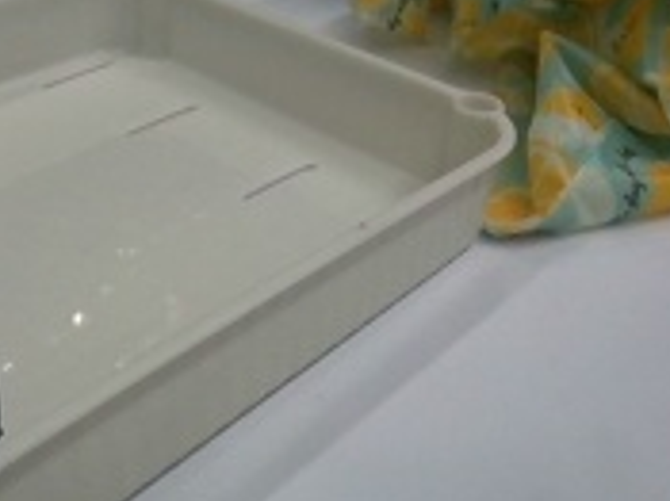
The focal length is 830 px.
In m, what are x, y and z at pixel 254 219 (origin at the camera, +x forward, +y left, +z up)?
(0.277, 0.027, 0.010)

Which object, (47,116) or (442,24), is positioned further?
(442,24)

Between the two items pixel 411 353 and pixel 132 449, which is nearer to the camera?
pixel 132 449

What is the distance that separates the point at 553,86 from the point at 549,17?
2.9cm

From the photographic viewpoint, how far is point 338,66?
303 mm

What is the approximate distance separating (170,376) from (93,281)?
0.083m

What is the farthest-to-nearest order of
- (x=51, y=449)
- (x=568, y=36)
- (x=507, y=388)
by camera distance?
(x=568, y=36)
(x=507, y=388)
(x=51, y=449)

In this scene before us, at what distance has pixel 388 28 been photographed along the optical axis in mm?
386

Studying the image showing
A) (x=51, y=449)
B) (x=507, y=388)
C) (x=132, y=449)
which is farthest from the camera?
(x=507, y=388)

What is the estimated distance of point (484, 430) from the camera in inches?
8.34

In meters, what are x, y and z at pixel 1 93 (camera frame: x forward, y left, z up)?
(0.330, 0.134, 0.063)

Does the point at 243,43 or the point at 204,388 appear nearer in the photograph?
the point at 204,388

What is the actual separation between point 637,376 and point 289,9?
0.284 meters

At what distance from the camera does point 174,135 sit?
1.042 feet

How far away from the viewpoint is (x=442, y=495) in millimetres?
195

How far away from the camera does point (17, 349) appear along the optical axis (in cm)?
22.3

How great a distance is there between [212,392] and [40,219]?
11.3 centimetres

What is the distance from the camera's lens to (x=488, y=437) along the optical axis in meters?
0.210

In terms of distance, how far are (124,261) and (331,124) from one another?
9.9cm

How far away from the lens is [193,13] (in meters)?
0.343

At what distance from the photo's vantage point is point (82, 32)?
35.4 cm

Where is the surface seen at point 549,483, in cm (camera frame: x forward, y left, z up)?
(20.0, -5.1, -5.6)

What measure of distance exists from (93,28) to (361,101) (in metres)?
0.134
